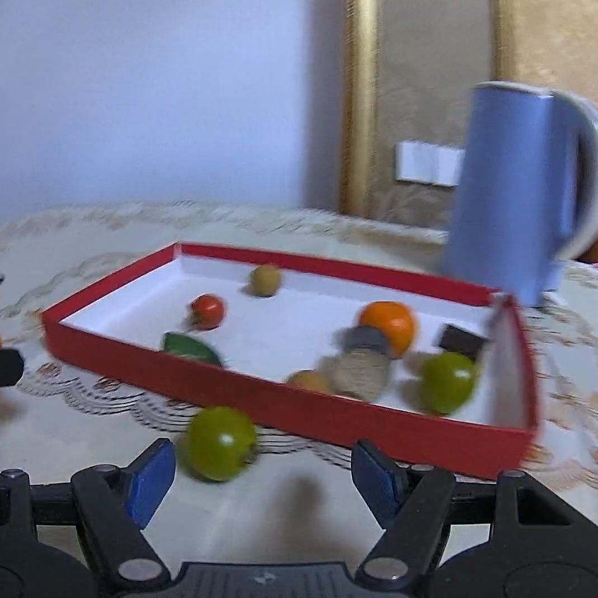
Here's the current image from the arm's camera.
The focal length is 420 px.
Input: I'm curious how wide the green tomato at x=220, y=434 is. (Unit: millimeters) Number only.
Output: 30
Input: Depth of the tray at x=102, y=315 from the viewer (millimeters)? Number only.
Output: 323
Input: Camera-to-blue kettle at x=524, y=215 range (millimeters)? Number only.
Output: 342
